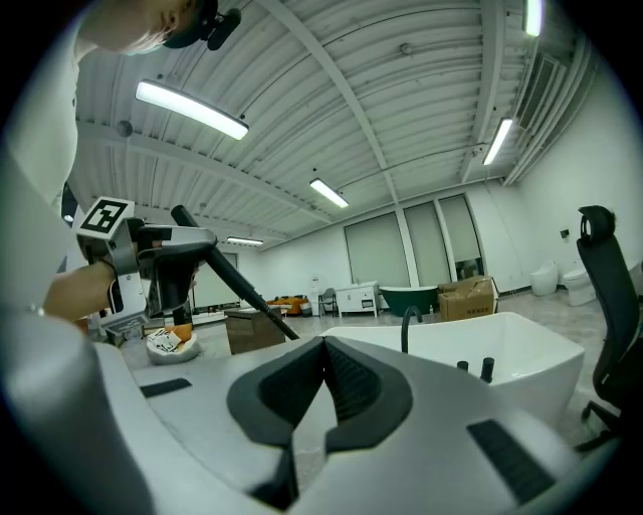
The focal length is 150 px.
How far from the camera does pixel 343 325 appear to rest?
10.461ft

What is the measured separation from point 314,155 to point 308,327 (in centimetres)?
346.8

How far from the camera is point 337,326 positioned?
320.1cm

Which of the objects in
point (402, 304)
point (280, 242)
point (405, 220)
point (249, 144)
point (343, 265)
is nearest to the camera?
point (249, 144)

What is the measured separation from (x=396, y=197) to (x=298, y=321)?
4061mm

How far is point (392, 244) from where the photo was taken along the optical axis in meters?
3.792

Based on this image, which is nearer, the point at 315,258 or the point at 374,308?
the point at 374,308

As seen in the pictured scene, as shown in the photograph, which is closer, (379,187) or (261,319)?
(261,319)

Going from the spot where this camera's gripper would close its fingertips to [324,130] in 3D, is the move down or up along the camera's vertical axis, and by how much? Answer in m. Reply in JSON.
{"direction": "up", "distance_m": 1.768}

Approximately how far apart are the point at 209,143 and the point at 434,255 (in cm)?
483.5

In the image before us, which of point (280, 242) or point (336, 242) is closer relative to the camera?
point (336, 242)

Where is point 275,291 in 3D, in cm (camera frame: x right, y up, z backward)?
(-189.4, -128.1, -585.0)

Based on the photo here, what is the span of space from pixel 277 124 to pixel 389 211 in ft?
11.049

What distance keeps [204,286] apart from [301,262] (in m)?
3.586

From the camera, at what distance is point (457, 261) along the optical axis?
292.7 centimetres

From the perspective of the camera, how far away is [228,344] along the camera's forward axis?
246.3 centimetres

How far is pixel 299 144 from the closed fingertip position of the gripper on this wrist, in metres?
2.444

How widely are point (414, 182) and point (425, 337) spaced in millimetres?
3506

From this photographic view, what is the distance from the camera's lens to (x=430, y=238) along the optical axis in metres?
3.301

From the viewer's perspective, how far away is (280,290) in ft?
18.734

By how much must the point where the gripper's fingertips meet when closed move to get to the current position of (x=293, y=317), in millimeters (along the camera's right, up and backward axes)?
(-884, -1719, -4302)

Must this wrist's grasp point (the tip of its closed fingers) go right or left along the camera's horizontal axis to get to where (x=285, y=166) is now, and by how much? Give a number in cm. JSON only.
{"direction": "left", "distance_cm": 61.0}

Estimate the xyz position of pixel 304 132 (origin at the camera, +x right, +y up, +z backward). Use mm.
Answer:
(-240, 1678, -1652)

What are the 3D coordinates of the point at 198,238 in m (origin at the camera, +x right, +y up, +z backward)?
(-0.164, 0.027, -0.165)

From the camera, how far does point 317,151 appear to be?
2026 millimetres

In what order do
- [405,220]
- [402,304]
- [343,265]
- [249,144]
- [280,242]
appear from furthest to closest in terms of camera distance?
[280,242]
[343,265]
[405,220]
[402,304]
[249,144]

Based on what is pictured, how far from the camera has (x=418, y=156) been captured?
2.213 m
